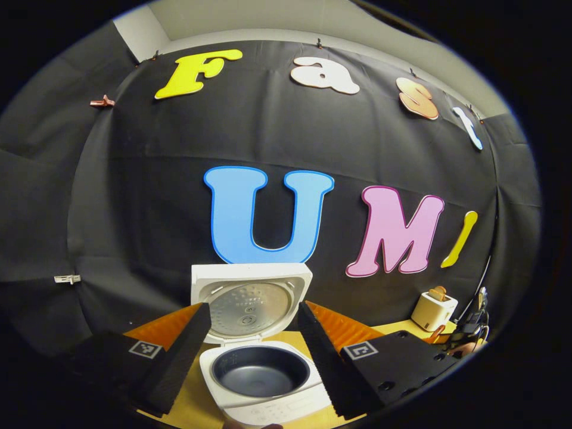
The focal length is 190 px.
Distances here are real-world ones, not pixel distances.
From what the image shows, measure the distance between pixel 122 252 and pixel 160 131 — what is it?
1.546ft

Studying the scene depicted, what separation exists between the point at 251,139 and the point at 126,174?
1.374 feet

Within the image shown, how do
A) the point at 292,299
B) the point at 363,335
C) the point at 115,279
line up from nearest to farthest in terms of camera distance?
the point at 363,335 → the point at 292,299 → the point at 115,279

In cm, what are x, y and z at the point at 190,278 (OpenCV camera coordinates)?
(-28.2, 22.2, 49.2)

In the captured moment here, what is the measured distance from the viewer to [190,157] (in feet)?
1.467

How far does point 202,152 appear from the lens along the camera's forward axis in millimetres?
449

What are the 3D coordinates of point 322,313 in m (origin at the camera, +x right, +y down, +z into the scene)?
(0.030, 0.081, 0.121)

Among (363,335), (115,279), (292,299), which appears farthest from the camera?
(115,279)

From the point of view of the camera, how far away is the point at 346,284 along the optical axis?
53.3 cm

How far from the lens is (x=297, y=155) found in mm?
473

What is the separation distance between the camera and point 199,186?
45.6 centimetres

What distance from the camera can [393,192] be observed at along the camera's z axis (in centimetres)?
49.0

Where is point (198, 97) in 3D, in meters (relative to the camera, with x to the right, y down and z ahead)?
(-0.251, -0.419, 0.439)

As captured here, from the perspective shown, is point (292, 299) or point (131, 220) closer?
point (292, 299)

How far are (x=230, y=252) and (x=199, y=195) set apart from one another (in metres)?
0.192

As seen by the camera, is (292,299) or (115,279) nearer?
(292,299)

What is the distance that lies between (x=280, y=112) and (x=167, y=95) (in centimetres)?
39.2

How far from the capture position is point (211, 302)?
0.279 metres

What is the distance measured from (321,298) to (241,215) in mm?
381

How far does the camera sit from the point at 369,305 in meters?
0.566

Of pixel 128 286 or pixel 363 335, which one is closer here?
pixel 363 335

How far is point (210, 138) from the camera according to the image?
0.449 metres

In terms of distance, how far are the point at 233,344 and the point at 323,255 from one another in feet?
1.146
